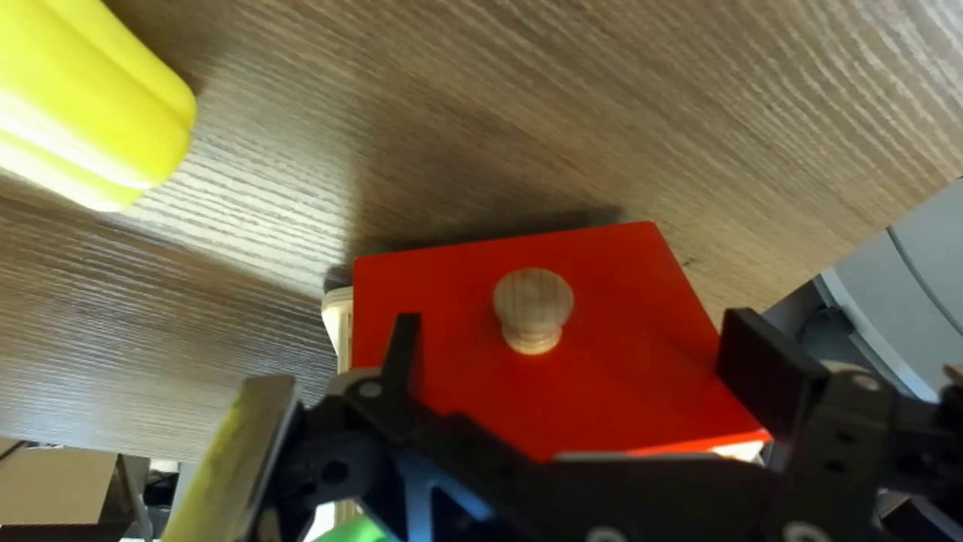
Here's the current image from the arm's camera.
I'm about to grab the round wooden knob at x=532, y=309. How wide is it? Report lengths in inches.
Close to 0.9 in.
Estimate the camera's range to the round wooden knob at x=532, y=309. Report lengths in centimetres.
That's 16.6 cm.
